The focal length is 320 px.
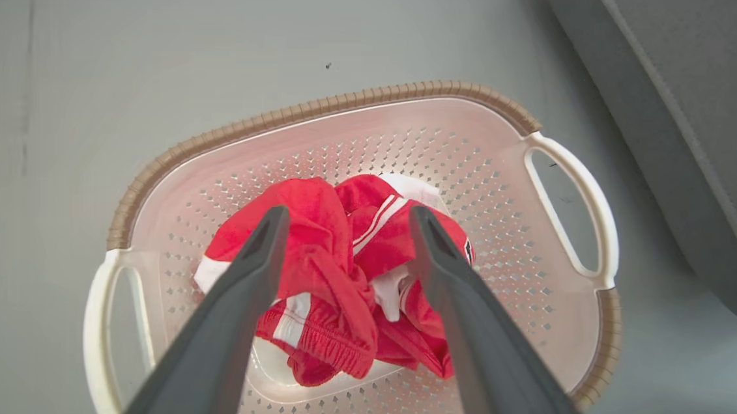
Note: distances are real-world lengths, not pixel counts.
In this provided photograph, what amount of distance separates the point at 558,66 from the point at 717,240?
0.273 metres

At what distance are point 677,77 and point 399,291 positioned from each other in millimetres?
333

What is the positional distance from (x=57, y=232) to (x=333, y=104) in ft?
1.126

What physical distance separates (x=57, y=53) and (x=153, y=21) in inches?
4.96

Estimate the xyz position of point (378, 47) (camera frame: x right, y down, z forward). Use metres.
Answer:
(0.014, -0.212, 0.413)

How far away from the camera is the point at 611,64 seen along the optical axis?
0.366 metres

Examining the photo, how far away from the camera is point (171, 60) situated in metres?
0.380

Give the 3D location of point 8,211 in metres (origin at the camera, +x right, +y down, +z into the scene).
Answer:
(-0.395, 0.007, 0.321)

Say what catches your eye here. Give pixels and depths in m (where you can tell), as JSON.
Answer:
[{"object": "clothing", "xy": [329, 260]}, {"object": "basket", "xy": [335, 103], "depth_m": 0.213}]

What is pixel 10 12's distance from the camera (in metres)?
0.373

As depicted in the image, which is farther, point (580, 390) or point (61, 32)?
point (61, 32)

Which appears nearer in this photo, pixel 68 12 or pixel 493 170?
pixel 493 170

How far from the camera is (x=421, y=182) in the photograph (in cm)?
33.5

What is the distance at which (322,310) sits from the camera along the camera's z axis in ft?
0.647

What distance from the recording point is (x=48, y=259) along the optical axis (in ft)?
1.037

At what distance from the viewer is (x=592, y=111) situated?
420 millimetres

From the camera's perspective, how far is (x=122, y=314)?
0.302 meters

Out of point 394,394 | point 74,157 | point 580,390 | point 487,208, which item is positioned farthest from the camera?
point 74,157
